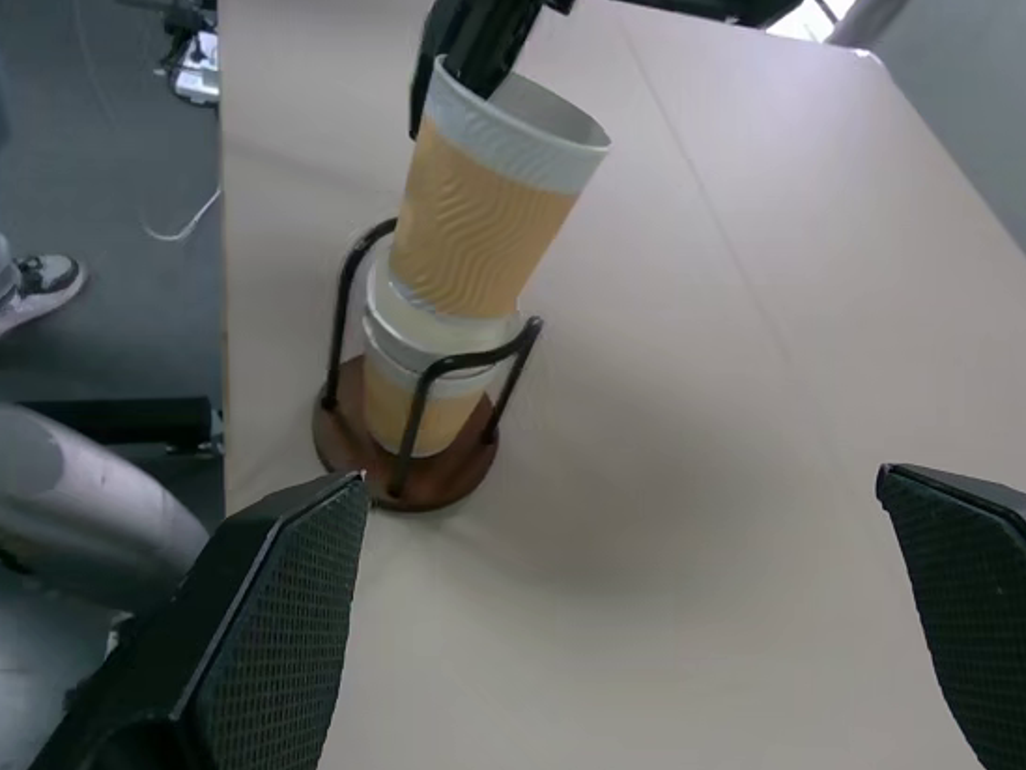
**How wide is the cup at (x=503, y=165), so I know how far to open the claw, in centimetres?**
about 6 centimetres

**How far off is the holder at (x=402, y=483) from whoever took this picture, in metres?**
about 0.37 metres

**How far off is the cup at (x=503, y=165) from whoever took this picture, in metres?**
about 0.25 metres

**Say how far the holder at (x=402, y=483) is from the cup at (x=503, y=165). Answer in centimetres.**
about 18 centimetres

